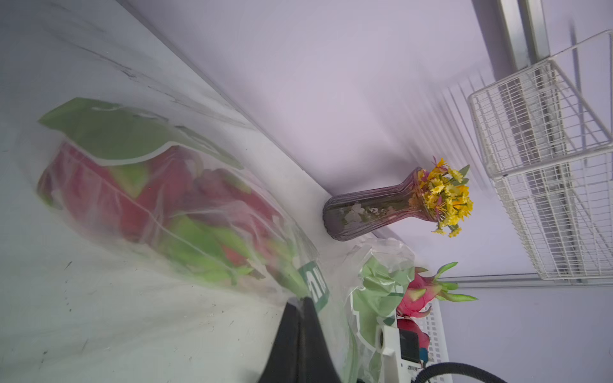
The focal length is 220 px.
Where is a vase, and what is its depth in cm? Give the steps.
Position in the image: (358, 212)
Edges: (324, 224), (422, 196)
Apparent size = √((422 − 324)² + (224 − 196)²) = 102 px
Real size ≈ 20.8 cm
Depth = focal length × real size ÷ apparent size = 220 × 20.8 ÷ 102 = 44.9 cm
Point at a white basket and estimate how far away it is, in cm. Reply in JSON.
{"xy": [546, 138], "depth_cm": 33.6}
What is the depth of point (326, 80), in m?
0.36
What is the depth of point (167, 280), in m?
0.26
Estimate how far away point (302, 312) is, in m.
0.08
